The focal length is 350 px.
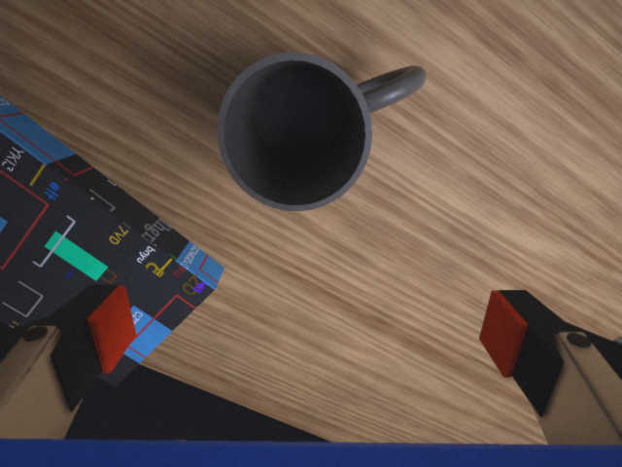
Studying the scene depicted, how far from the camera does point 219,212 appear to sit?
0.895ft

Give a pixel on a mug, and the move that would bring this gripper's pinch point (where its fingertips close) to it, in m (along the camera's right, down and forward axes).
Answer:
(303, 127), offset (-0.004, -0.097, 0.136)

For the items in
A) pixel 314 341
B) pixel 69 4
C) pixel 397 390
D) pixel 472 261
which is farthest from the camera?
pixel 397 390

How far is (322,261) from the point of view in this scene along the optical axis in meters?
0.291

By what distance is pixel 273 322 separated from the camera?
317 mm

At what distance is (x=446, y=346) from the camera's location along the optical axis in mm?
330

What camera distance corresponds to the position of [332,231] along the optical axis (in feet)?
0.918

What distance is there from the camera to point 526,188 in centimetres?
26.6

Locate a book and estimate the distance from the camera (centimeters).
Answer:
[87,241], 24.7 centimeters

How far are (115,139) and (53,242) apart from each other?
84mm

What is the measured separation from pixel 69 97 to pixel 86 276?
0.125m

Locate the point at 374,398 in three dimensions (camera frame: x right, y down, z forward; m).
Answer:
(0.065, 0.168, 0.358)

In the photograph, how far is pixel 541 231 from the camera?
281 millimetres

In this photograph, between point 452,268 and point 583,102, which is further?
point 452,268

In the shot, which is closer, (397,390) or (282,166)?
(282,166)

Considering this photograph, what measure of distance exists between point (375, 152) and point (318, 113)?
50 millimetres

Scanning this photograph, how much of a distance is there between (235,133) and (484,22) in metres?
0.174

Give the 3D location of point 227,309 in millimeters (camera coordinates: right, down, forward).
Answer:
(-74, 68, 311)

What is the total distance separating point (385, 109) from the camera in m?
0.242
